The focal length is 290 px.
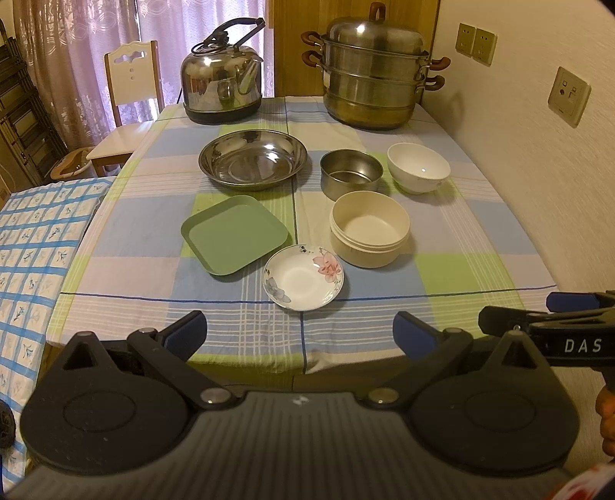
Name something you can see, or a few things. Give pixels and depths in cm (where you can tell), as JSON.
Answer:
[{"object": "kettle", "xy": [223, 90], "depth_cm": 62.2}, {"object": "steamer", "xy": [375, 77], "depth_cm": 55.9}, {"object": "steel dish", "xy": [253, 160], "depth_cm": 56.0}, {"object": "steel cup", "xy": [351, 175]}, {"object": "white bowl", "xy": [418, 167]}, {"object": "cream tub", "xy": [370, 235]}]

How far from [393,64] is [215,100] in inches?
17.28

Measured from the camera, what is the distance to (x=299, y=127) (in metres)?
0.676

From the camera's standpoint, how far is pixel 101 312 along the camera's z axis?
324mm

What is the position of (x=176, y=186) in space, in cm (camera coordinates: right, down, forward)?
(-23.7, -11.1, 50.9)

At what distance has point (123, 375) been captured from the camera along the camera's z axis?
0.193 ft

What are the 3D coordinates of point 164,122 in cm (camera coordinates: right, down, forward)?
(-38.9, -34.9, 70.5)

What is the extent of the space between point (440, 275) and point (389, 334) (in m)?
0.130

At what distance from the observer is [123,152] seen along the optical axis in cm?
125.4

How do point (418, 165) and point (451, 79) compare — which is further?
point (451, 79)

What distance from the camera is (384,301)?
356 mm

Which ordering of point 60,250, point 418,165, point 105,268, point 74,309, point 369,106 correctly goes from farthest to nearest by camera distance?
point 60,250
point 369,106
point 418,165
point 105,268
point 74,309

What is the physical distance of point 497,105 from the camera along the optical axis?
487 mm

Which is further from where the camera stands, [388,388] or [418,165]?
[418,165]

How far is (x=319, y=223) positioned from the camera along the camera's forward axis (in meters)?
0.451

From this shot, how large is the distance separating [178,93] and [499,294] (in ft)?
6.052

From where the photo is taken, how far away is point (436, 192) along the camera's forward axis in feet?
1.681

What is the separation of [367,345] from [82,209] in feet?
3.515
